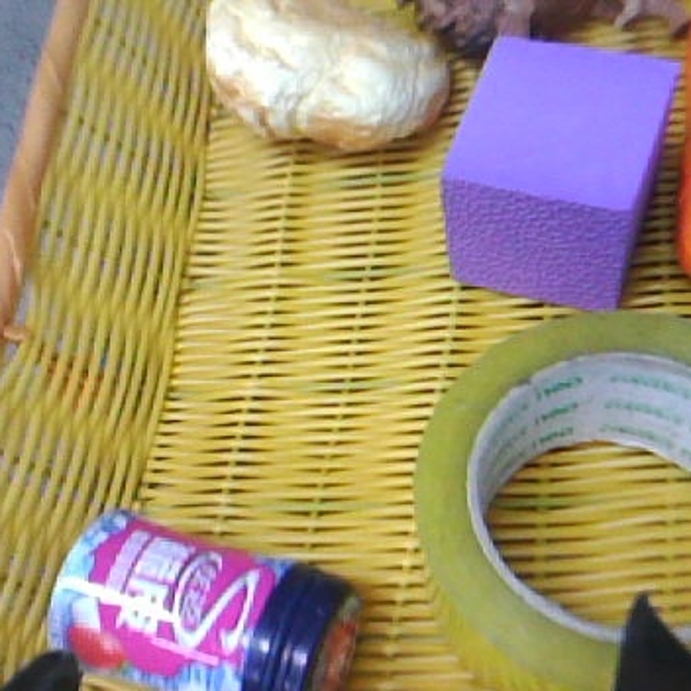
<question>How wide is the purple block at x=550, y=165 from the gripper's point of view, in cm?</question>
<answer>6.1 cm</answer>
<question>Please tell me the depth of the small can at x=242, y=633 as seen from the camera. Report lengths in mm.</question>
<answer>252 mm</answer>
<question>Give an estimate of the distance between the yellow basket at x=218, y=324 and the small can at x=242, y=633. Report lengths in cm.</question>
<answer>14.5 cm</answer>
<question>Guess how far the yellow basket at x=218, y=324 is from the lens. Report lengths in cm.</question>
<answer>36.1 cm</answer>
